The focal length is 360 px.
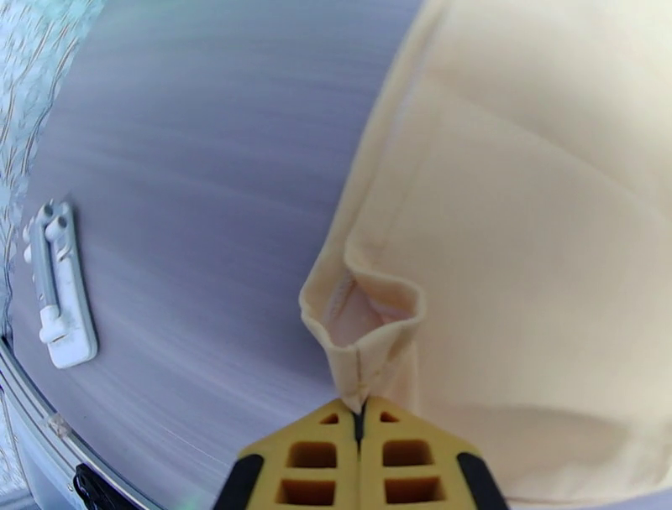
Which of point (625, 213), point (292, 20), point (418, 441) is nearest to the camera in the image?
point (418, 441)

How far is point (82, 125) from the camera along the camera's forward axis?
0.193 meters

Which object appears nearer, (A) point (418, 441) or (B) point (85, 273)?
(A) point (418, 441)

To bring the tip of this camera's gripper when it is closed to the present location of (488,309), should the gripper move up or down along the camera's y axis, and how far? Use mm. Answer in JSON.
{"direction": "up", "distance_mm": 22}

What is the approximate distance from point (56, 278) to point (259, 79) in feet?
0.601

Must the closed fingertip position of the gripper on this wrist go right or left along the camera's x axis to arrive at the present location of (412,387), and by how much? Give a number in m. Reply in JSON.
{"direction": "right", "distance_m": 0.025}

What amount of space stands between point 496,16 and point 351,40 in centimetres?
8.3

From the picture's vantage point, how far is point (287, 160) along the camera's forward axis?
0.522ft

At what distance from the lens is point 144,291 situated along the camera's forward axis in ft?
0.552

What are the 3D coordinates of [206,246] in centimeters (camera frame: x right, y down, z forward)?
(-6.9, -0.1, 16.3)

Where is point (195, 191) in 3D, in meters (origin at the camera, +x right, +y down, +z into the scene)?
(-0.078, -0.029, 0.167)

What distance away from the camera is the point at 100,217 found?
0.180 meters

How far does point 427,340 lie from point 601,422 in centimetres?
10.8

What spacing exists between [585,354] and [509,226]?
0.072 meters

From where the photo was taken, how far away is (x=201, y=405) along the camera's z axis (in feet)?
0.517

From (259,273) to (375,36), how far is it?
0.132m

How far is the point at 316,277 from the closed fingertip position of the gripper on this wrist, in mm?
72

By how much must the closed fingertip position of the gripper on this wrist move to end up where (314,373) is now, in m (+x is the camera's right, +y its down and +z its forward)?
(-0.017, 0.007, 0.058)

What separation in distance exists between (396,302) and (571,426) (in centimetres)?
11.0

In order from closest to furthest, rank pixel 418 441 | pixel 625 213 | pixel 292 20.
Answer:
pixel 418 441, pixel 625 213, pixel 292 20

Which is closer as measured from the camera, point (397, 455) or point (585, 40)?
point (397, 455)

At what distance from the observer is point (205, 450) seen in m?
0.156

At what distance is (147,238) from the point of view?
0.559 ft

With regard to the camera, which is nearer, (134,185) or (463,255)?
(463,255)

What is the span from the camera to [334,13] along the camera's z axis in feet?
0.534

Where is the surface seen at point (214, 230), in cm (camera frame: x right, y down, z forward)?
(-6.5, -0.9, 16.3)

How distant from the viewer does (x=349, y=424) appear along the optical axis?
0.074 metres
